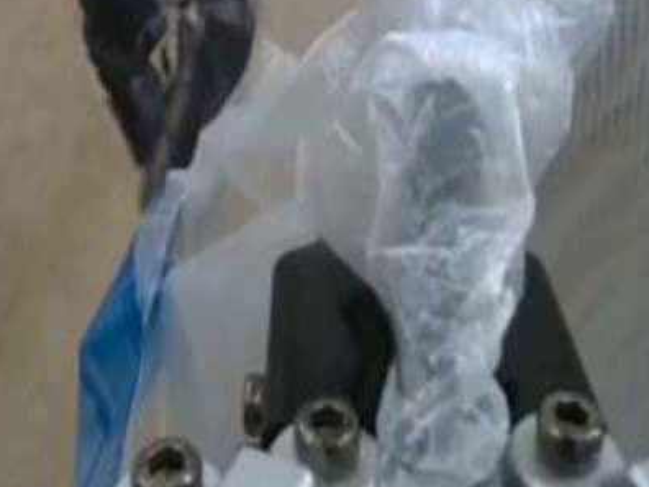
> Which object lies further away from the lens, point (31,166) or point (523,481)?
point (31,166)
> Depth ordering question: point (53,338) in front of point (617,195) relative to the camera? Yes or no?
no
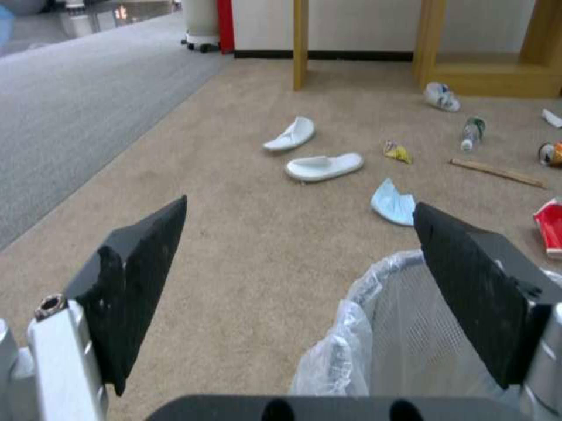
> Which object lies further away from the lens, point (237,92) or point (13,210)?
point (237,92)
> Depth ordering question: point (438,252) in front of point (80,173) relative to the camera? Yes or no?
yes
